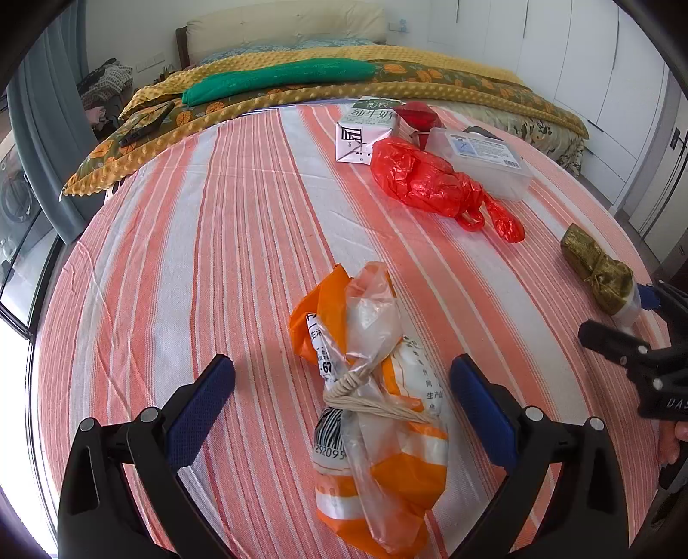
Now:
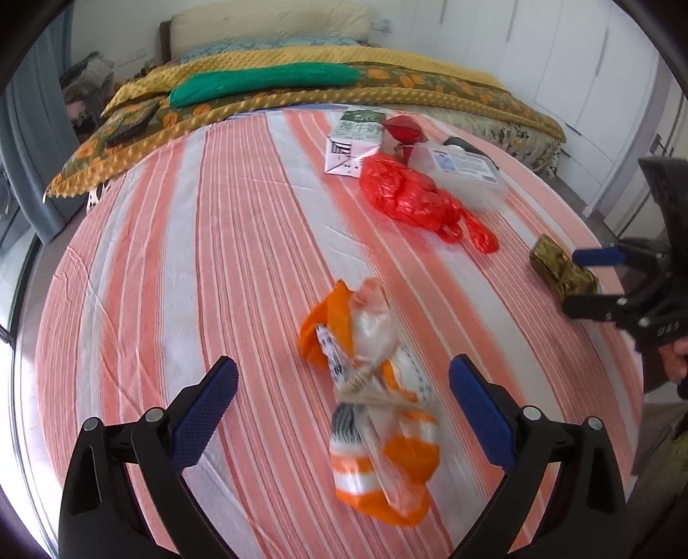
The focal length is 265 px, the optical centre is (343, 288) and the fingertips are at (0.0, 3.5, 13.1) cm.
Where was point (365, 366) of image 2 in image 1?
[360, 365]
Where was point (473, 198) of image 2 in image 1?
[494, 184]
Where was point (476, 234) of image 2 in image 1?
[499, 221]
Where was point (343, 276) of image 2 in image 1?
[346, 263]
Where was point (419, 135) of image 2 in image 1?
[435, 120]
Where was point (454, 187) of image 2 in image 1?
[473, 171]
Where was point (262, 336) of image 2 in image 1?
[255, 329]
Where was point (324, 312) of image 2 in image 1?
[316, 300]
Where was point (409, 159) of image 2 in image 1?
[425, 147]
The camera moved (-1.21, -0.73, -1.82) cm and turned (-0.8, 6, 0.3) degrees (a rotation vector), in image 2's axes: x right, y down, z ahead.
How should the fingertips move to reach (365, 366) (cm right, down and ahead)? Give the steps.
Same point in image 1: (360, 365)
Lens distortion: small
Without the rotation = (360, 365) rotated by (0.8, -6, -0.3) degrees = (333, 361)
Disparity in x = 333 − 365 = -32 px
Pixels from centre = 333 − 343 = -10 px
Depth = (focal length × move right − pixels from centre × move ahead) ÷ disparity = (265 × (-1.21) − (-10) × (-1.82)) ÷ (-32) = (-320.65 − 18.2) ÷ (-32) = -338.85 ÷ (-32) = 10.6 cm
Right of the camera = (x − centre x) × depth ÷ focal length = (365 − 343) × 10.6 ÷ 265 = 0.9 cm
Down from the camera = (y − centre y) × depth ÷ focal length = (366 − 288) × 10.6 ÷ 265 = 3.1 cm
Offset = (right, down, depth) − fingertips = (0.9, 3.1, 10.6) − (0.0, 3.5, 13.1) = (0.9, -0.4, -2.5) cm
Between the fingers? yes
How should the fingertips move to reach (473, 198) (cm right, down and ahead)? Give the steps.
Same point in image 1: (494, 184)
Lens distortion: too large to triangulate
Depth by eye ≈ 21.1 cm
Right of the camera ≈ 11.9 cm
Down from the camera ≈ -8.3 cm
Offset = (right, down, depth) − fingertips = (11.9, -8.3, 21.1) − (0.0, 3.5, 13.1) = (11.9, -11.8, 8.0) cm
Between the fingers? no
